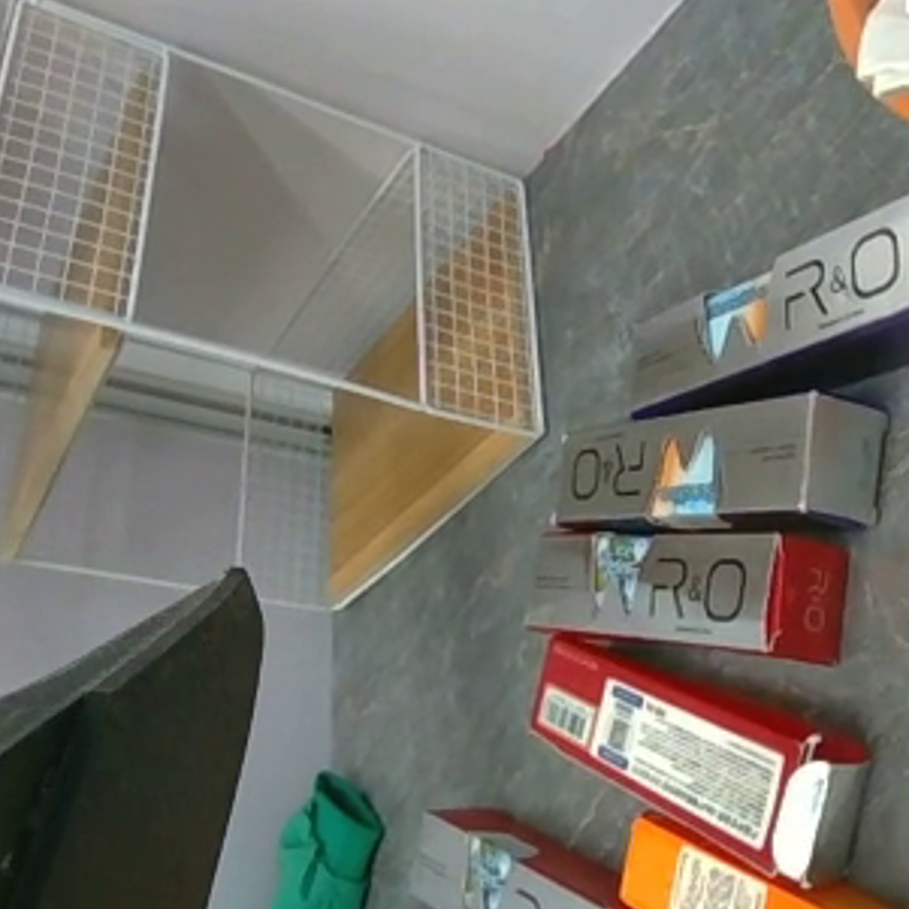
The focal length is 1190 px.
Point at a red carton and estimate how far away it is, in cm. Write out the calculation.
Pixel: (741, 771)
Opposite edges: (676, 816), (720, 690)
Apparent size = sqrt((720 - 676)**2 + (816 - 690)**2) = 133 px
Actual size ~ 5.4 cm
Depth = focal length * actual size / apparent size = 1190 * 5.4 / 133 = 48.3 cm
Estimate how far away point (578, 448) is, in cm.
60.4
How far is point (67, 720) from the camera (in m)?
0.098
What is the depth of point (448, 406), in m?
0.747
